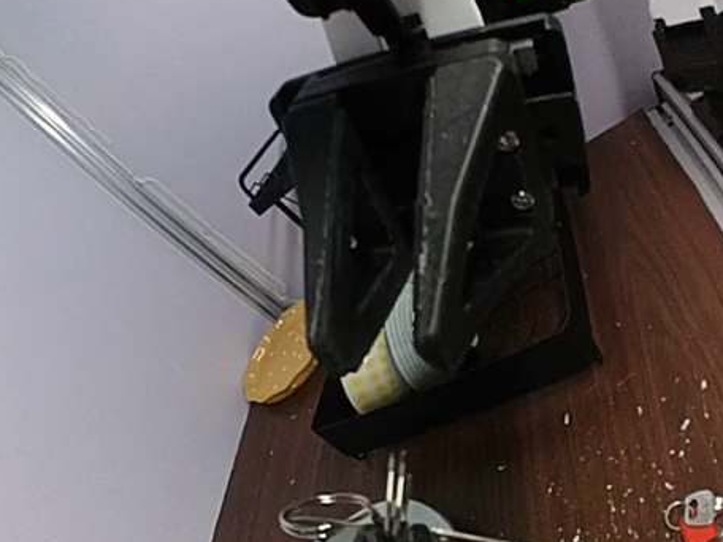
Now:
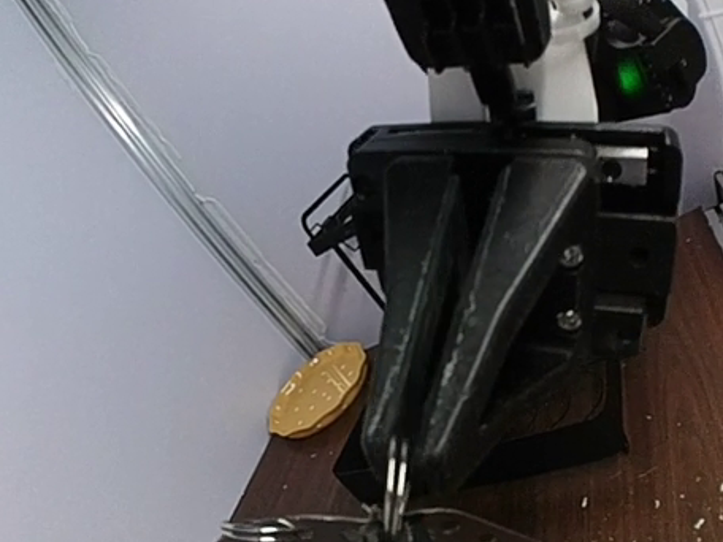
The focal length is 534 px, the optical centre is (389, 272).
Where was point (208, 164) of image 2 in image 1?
[141, 144]
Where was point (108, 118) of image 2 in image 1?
[34, 117]
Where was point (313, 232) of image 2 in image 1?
[252, 192]
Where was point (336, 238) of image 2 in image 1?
[277, 193]
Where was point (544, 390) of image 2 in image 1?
moved
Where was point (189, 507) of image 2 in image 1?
[182, 491]
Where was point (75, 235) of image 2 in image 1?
[20, 241]
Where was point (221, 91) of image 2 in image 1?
[141, 68]
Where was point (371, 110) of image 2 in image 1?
[294, 60]
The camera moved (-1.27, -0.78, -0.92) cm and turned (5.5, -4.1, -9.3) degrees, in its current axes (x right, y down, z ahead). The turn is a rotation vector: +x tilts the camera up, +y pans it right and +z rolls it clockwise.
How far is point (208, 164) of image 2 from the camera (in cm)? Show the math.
Match in image 1: (141, 144)
Lens distortion: too large to triangulate
Depth by eye: about 82.4 cm
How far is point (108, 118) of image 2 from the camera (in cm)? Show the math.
Match in image 1: (34, 117)
Lens distortion: too large to triangulate
Depth by eye: about 78.7 cm
